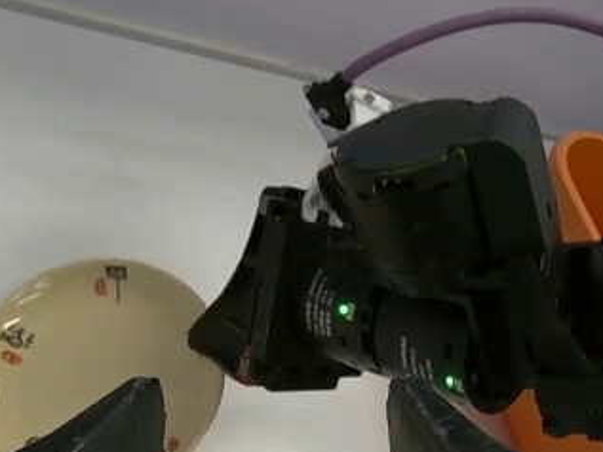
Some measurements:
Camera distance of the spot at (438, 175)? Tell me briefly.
Somewhere near 247mm.
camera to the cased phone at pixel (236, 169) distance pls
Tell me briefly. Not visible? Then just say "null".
null
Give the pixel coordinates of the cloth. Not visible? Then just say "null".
null
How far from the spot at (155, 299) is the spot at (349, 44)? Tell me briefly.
429mm or so.
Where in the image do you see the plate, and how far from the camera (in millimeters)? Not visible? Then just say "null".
(69, 344), 440mm
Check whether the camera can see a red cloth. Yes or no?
No
